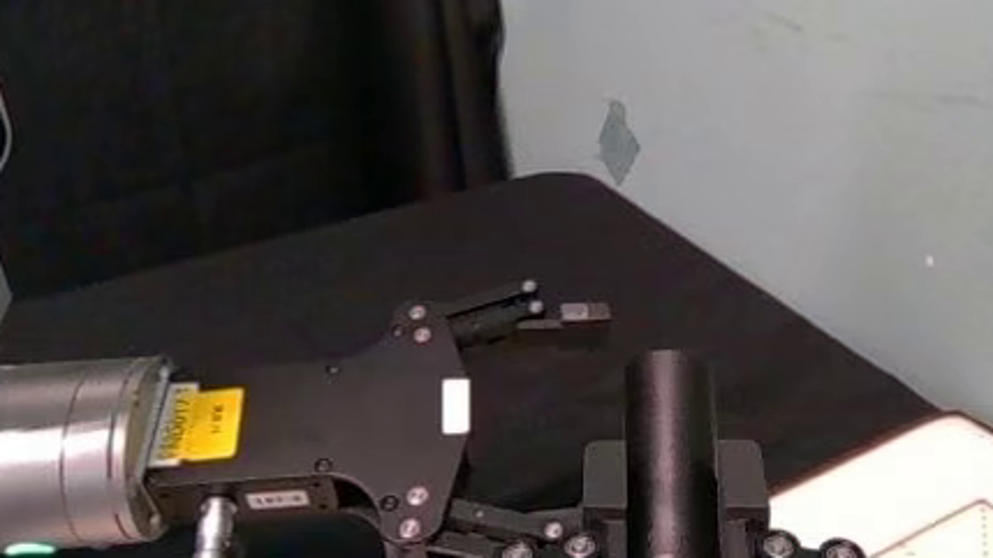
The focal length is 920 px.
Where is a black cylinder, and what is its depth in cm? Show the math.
Location: (672, 461)
Endpoints: (628, 503), (718, 503)
Size in pixels = 718 − 628 = 90 px
Real size ≈ 1.5 cm
Depth = focal length × real size / size in pixels = 920 × 1.5 / 90 = 15.3 cm
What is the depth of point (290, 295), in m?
0.644
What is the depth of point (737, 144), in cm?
60.7
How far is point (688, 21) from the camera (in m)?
0.622
